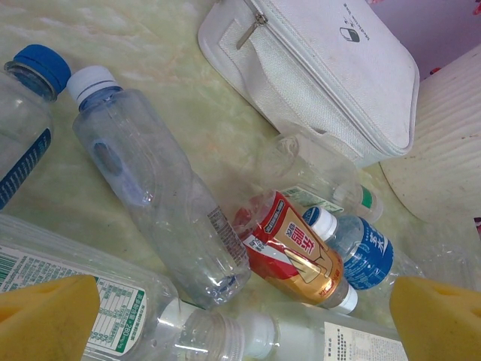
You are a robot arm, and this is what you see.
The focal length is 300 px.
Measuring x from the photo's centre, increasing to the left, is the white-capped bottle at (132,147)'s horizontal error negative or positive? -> positive
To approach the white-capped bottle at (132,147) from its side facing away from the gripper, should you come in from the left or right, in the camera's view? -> left
